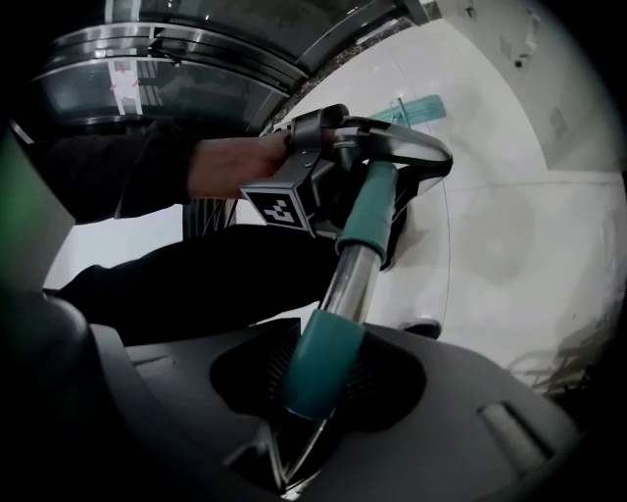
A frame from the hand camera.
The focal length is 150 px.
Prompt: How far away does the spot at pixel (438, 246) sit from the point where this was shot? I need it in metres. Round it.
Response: 0.41 m.

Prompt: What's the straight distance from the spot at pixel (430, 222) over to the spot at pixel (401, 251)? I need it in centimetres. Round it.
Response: About 15 cm.

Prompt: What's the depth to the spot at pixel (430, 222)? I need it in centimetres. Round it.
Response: Around 42 cm.

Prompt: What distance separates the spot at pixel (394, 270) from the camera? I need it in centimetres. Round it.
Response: About 53 cm from the camera.

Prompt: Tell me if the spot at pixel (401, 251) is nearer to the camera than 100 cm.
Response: Yes.

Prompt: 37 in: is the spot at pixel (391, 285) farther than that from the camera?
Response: No.

